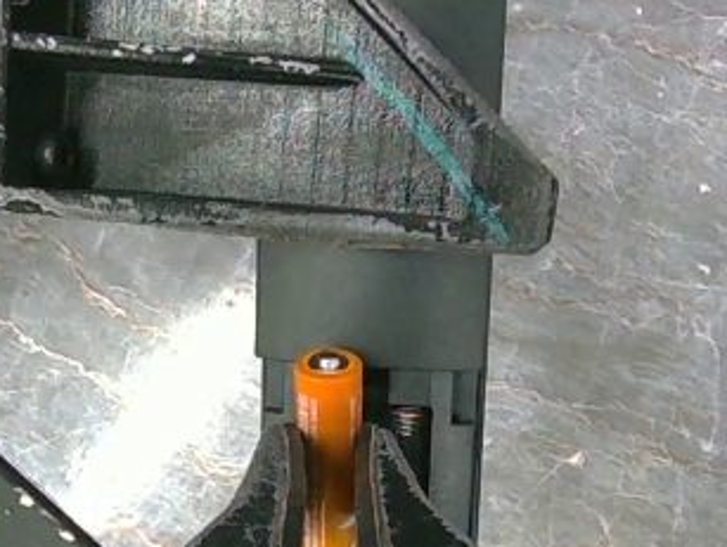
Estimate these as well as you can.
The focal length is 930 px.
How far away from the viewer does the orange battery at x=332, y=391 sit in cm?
13.7 cm.
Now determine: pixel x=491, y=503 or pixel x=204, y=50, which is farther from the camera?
Pixel x=491, y=503.
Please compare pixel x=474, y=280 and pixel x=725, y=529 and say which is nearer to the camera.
Pixel x=474, y=280.
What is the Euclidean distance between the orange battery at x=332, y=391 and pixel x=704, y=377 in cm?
19.5 cm.
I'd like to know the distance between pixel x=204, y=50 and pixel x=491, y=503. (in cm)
20.4 cm.
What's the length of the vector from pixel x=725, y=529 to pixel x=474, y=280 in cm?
18.8 cm.
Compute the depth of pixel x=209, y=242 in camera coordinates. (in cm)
31.6 cm.
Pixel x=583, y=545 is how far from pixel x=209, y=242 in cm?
15.8 cm.
